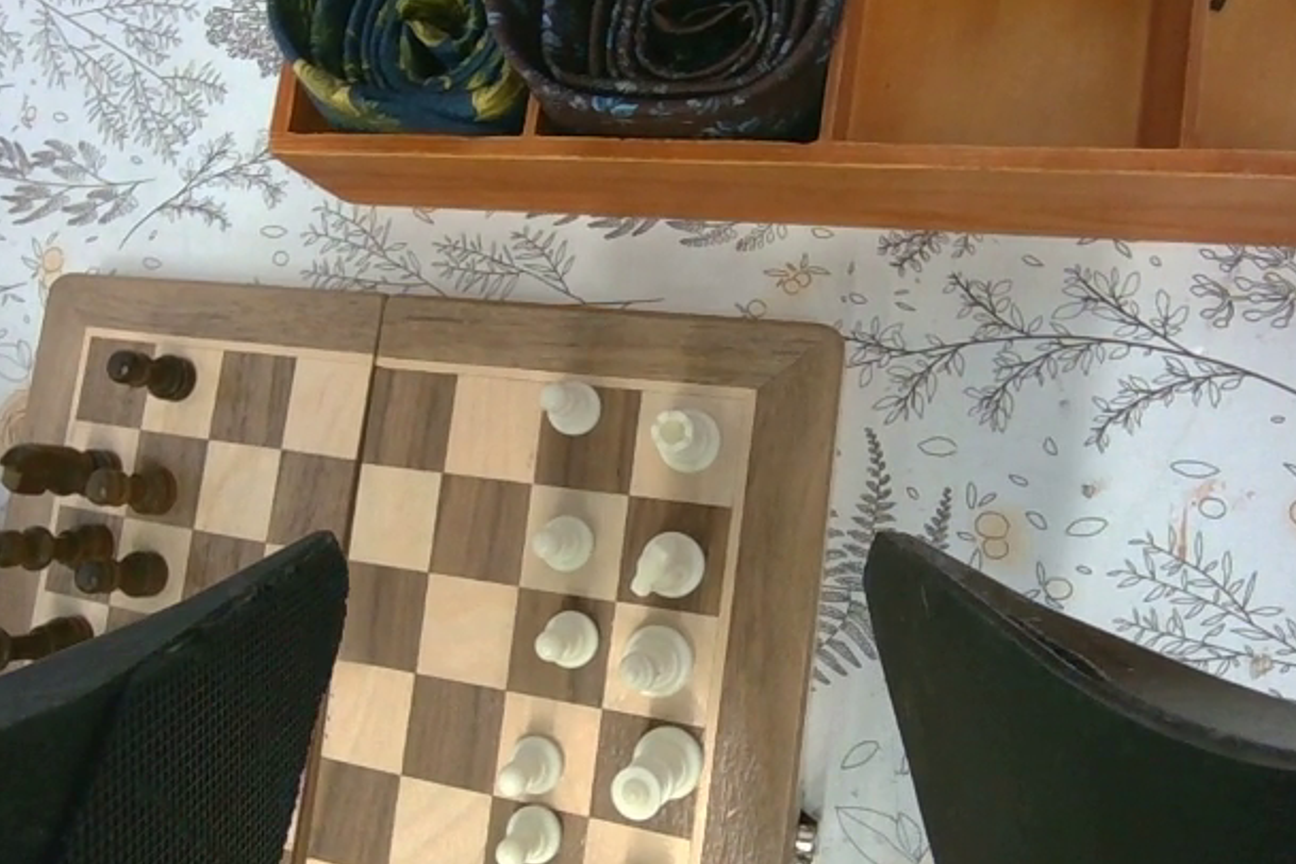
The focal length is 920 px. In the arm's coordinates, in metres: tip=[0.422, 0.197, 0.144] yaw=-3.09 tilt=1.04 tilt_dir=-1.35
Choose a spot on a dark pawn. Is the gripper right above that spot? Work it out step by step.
Dark pawn: pixel (162, 375)
Spot straight below the gripper: (728, 565)
Error right in the picture ≈ -0.188 m
Error up in the picture ≈ 0.065 m
Picture right, in the arm's axes = (cos(yaw), sin(yaw)) = (cos(-3.09), sin(-3.09)) = (-0.999, -0.052)
Picture up, in the arm's axes = (-sin(yaw), cos(yaw)) = (0.052, -0.999)
Move = error right * picture right + error up * picture up = -0.188 * (-0.999, -0.052) + 0.065 * (0.052, -0.999) = (0.191, -0.055) m
New position = tip + move = (0.422, 0.197) + (0.191, -0.055) = (0.613, 0.142) m
Length of the move = sqrt(0.191^2 + (-0.055)^2) = 0.199 m
Lined up (within 0.02 m)? 0.199 >= 0.02, so no
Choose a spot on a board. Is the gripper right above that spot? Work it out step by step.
Board: pixel (381, 443)
Spot straight below the gripper: (728, 565)
Error right in the picture ≈ -0.108 m
Error up in the picture ≈ 0.040 m
Picture right, in the arm's axes = (cos(yaw), sin(yaw)) = (cos(-3.09), sin(-3.09)) = (-0.999, -0.052)
Picture up, in the arm's axes = (-sin(yaw), cos(yaw)) = (0.052, -0.999)
Move = error right * picture right + error up * picture up = -0.108 * (-0.999, -0.052) + 0.040 * (0.052, -0.999) = (0.110, -0.034) m
New position = tip + move = (0.422, 0.197) + (0.110, -0.034) = (0.532, 0.163) m
Length of the move = sqrt(0.110^2 + (-0.034)^2) = 0.115 m
Lined up (within 0.02 m)? 0.115 >= 0.02, so no
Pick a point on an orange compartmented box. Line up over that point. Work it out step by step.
Orange compartmented box: pixel (1133, 81)
Spot straight below the gripper: (728, 565)
Error right in the picture ≈ 0.117 m
Error up in the picture ≈ 0.135 m
Picture right, in the arm's axes = (cos(yaw), sin(yaw)) = (cos(-3.09), sin(-3.09)) = (-0.999, -0.052)
Picture up, in the arm's axes = (-sin(yaw), cos(yaw)) = (0.052, -0.999)
Move = error right * picture right + error up * picture up = 0.117 * (-0.999, -0.052) + 0.135 * (0.052, -0.999) = (-0.110, -0.141) m
New position = tip + move = (0.422, 0.197) + (-0.110, -0.141) = (0.312, 0.056) m
Length of the move = sqrt((-0.110)^2 + (-0.141)^2) = 0.179 m
Lined up to begin with (within 0.02 m)? 0.179 >= 0.02, so no
